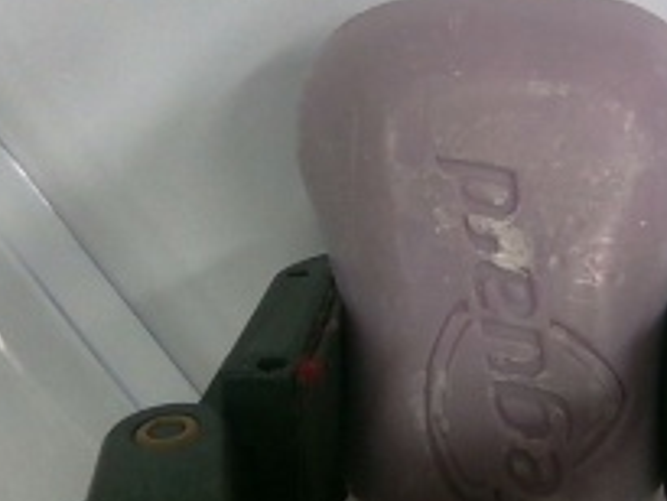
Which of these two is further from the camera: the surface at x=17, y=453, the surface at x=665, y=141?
surface at x=17, y=453
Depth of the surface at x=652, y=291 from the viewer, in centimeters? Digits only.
7.4
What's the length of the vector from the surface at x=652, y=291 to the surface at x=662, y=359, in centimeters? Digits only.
1.0
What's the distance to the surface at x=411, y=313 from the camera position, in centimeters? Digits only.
7.3
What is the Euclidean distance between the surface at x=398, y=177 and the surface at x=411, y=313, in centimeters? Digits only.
1.4
